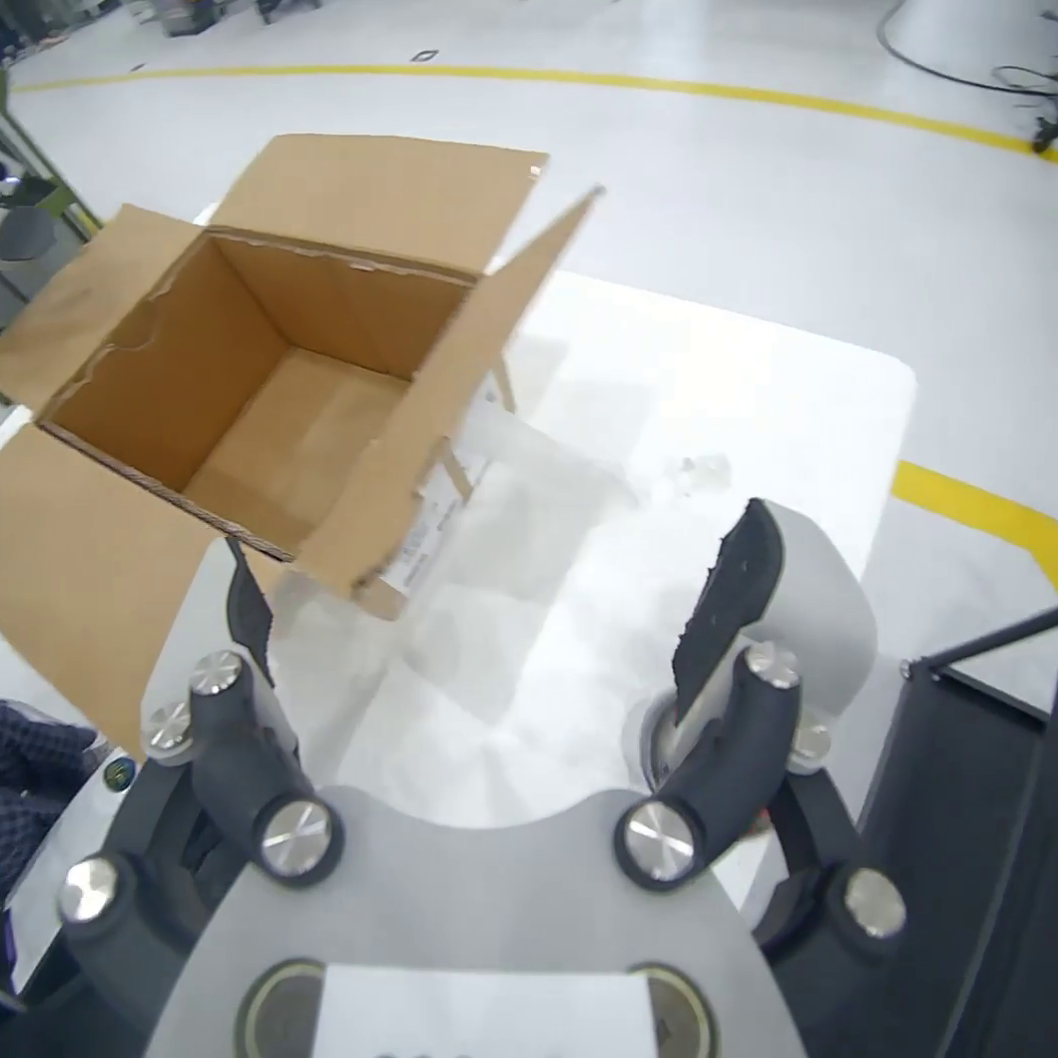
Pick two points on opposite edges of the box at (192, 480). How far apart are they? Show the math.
Actual size: about 47.5 cm
Edges: (29, 662), (493, 148)
Apparent size = sqrt((493 - 29)^2 + (662 - 148)^2) = 692 px
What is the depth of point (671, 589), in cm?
38.3
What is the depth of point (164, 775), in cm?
7.6
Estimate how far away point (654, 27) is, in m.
2.200
